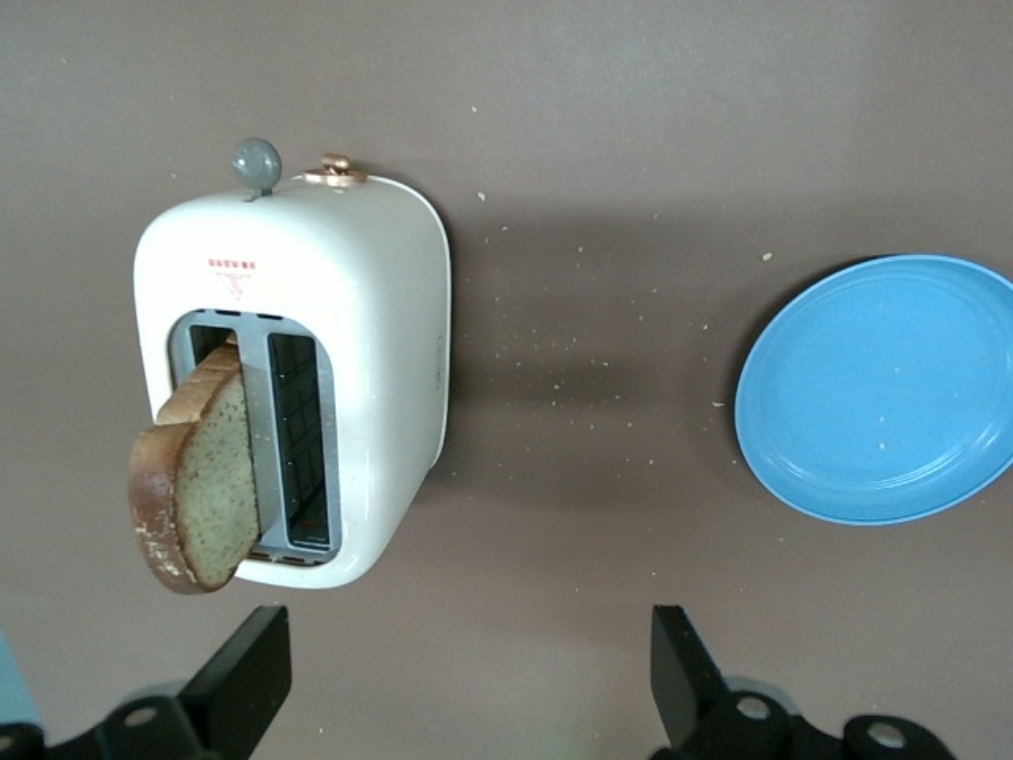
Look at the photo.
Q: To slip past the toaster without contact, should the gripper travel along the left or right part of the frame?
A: right
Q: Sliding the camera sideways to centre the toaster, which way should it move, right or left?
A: left
